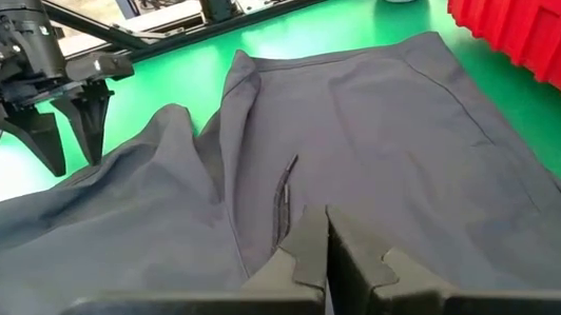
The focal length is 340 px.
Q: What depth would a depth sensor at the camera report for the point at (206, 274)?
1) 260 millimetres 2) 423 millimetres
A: 1
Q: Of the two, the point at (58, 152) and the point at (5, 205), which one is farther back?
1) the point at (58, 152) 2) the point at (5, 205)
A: 1
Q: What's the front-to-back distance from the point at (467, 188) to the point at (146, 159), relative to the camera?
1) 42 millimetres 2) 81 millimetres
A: 2
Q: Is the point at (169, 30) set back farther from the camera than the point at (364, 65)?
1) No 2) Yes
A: 2
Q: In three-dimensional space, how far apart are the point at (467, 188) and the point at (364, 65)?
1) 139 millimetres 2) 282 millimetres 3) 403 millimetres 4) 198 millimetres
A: 4
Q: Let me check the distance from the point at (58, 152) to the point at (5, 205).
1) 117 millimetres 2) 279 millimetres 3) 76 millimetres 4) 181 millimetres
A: 3
